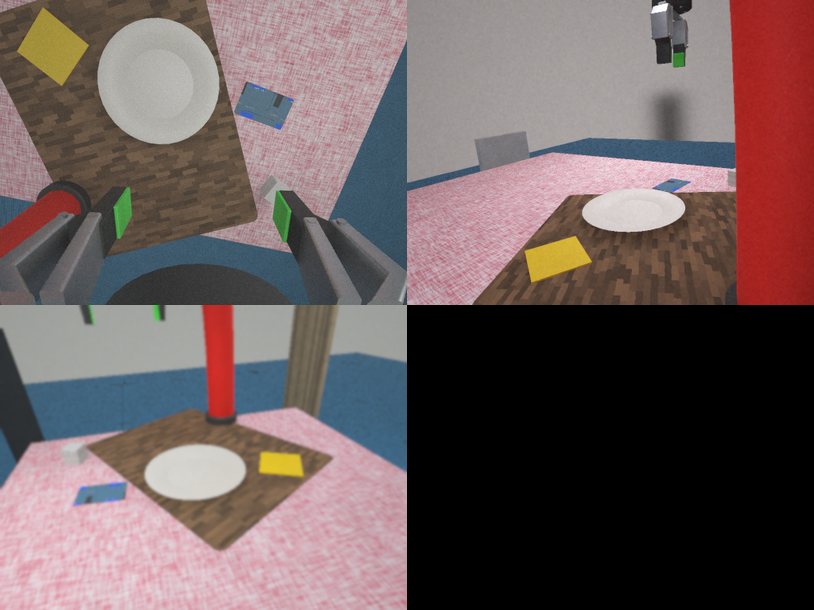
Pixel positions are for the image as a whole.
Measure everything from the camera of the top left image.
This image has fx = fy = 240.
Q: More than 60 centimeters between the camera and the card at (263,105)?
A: no
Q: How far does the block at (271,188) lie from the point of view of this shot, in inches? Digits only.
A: 16.1
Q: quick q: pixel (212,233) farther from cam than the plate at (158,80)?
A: yes
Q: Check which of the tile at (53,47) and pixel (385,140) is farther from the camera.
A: pixel (385,140)
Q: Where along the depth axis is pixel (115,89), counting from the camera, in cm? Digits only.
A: 38.3
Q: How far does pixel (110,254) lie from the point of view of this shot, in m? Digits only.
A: 0.486
